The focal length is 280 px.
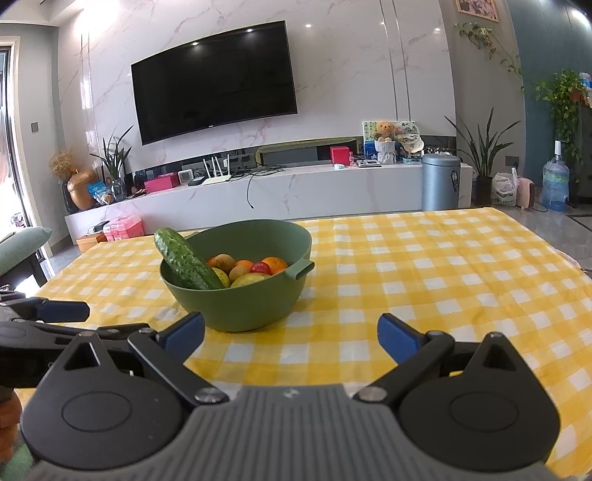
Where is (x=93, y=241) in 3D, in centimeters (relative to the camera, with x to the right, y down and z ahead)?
(-157.1, -5.7, 178.4)

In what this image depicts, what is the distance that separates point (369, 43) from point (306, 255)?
6.274 ft

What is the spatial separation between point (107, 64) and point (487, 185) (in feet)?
10.484

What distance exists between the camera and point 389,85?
1.601 meters

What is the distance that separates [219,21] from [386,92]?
1314mm

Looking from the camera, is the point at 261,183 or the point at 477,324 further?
the point at 261,183

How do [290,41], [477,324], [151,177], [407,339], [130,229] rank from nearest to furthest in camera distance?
[407,339]
[477,324]
[290,41]
[130,229]
[151,177]

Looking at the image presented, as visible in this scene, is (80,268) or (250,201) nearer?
(80,268)

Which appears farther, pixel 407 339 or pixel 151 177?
pixel 151 177

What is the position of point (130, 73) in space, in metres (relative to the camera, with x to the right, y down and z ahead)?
(-1.304, -1.406, 1.607)

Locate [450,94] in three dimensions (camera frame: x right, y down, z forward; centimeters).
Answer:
(115.7, -113.0, 156.0)

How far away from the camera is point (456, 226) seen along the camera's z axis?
500 millimetres

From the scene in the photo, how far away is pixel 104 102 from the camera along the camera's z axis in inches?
67.46

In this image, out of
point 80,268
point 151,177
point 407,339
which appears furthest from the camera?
point 151,177

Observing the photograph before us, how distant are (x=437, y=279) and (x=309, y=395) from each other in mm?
362

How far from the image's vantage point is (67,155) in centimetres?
180.0

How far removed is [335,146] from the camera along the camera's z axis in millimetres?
1851

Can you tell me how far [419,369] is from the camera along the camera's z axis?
0.066 meters

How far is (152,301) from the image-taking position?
39.2 cm

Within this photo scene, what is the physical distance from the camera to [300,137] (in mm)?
1824

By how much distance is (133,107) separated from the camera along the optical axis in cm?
173.7

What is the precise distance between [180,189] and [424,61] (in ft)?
6.527

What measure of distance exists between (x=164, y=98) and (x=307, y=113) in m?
1.049
